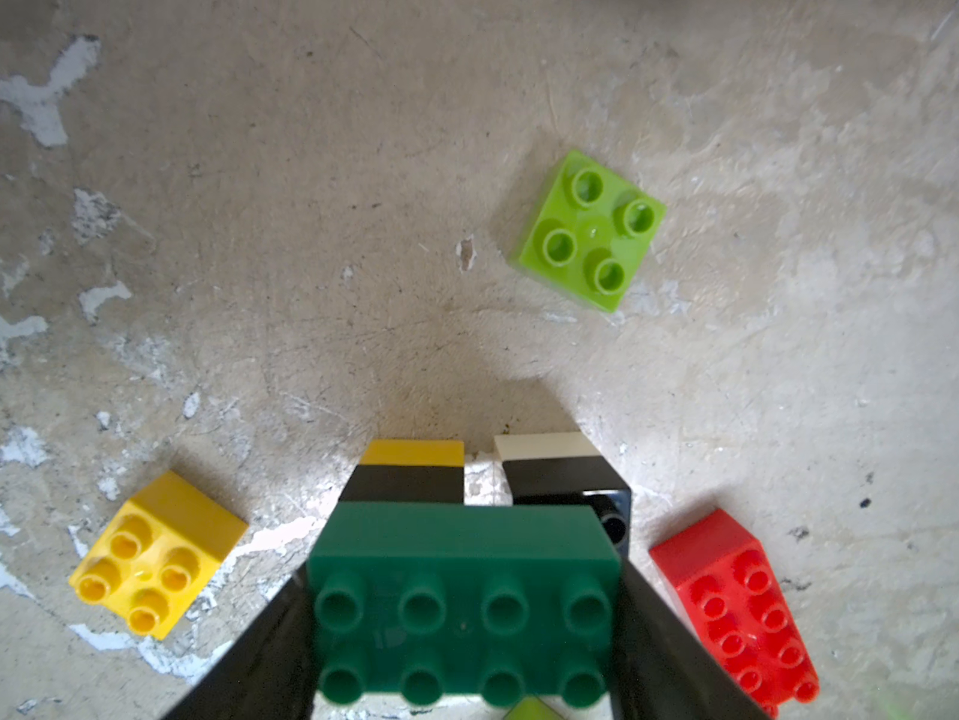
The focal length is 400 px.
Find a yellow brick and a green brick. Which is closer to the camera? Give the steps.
Yellow brick: at (160, 551), depth: about 12.0 cm
Green brick: at (464, 598), depth: about 8.0 cm
Depths: 8.0 < 12.0
Answer: green brick
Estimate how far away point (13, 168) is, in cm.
11.6
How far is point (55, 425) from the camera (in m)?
0.13
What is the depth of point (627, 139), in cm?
12.7
